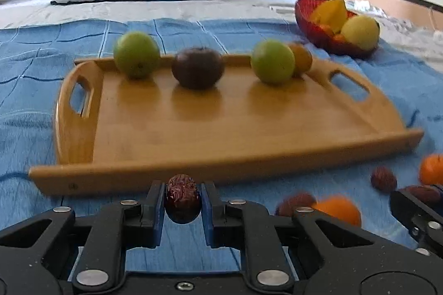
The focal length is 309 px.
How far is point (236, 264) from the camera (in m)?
0.168
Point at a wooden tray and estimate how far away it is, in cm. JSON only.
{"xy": [228, 127], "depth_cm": 30.2}
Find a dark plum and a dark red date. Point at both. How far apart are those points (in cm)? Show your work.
Dark plum: at (197, 68), depth ≈ 35.5 cm
Dark red date: at (183, 199), depth ≈ 12.7 cm
Gap in the image plane ≈ 9.1 cm
Depth gap = 35.5 − 12.7 = 22.8 cm
Total distance = √(gap in the image plane² + depth gap²) = √(9.1² + 22.8²) = 24.5 cm
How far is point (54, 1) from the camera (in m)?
1.111
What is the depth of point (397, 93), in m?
0.374
